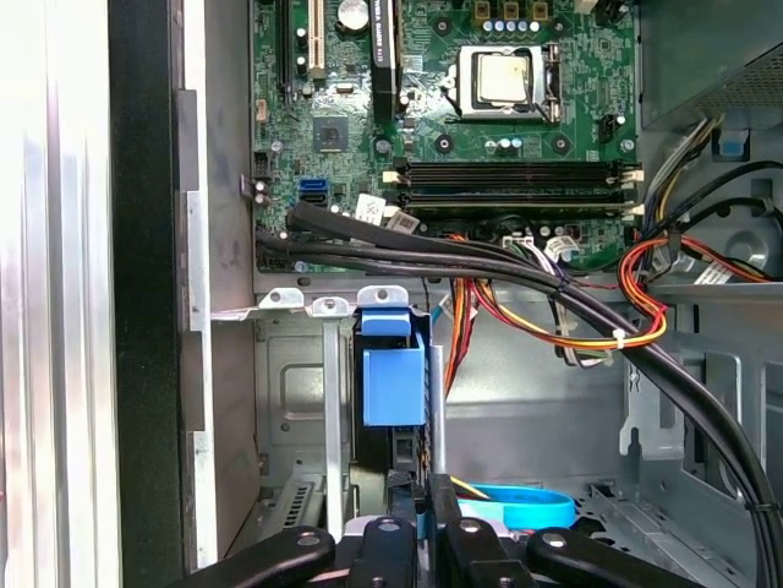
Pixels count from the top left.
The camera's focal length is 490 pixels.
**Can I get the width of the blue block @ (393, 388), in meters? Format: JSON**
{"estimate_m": 0.020}

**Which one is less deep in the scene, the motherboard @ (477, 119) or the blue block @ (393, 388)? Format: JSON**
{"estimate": "blue block"}

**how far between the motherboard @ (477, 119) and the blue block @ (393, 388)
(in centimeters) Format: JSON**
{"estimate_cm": 20.8}

